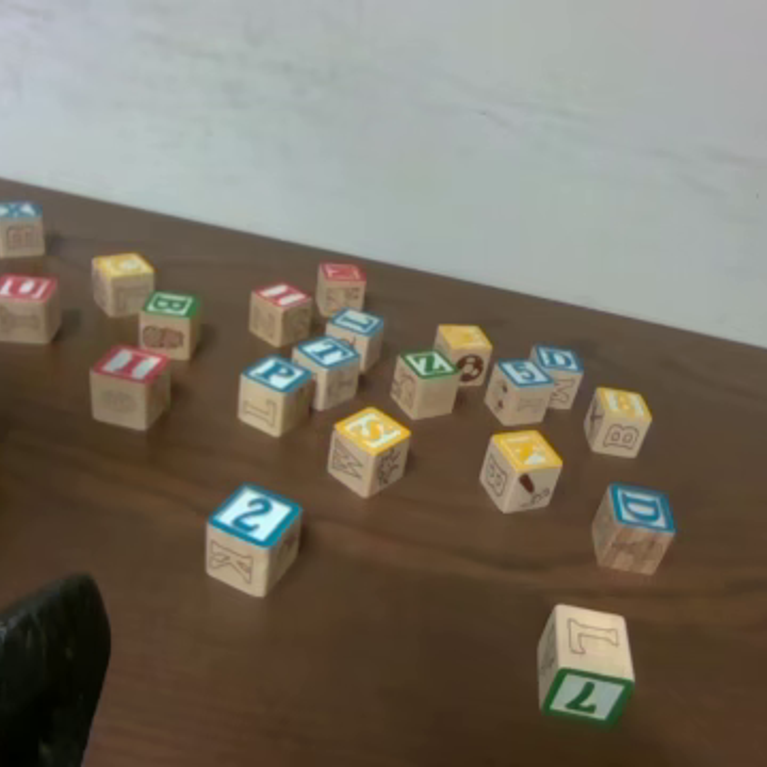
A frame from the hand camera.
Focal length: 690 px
**Which direction should the green-lettered cube at pixel [586, 678] be nudged, left or right, to bring it sideways toward the yellow-faced cube at pixel [369, 448] in the picture?
[A] right [B] left**
B

**If the green-lettered cube at pixel [586, 678] were shoved to the right across the picture, would it head toward the edge or the middle?
[A] the middle [B] the edge**
B

